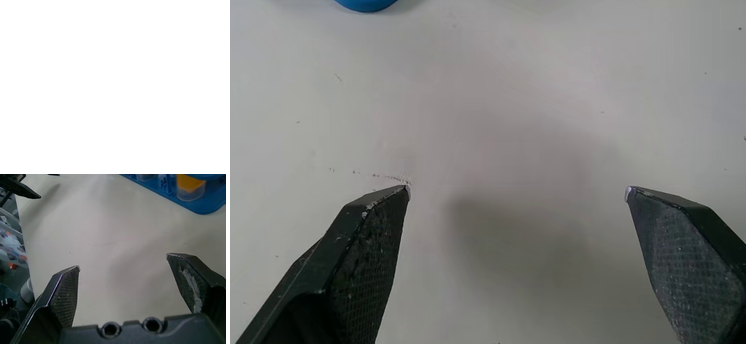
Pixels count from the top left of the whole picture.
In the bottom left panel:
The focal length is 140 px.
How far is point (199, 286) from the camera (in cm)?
6.5
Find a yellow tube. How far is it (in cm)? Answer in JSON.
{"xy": [190, 186], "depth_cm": 13.5}
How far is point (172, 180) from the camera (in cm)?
16.2
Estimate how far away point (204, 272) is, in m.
0.065
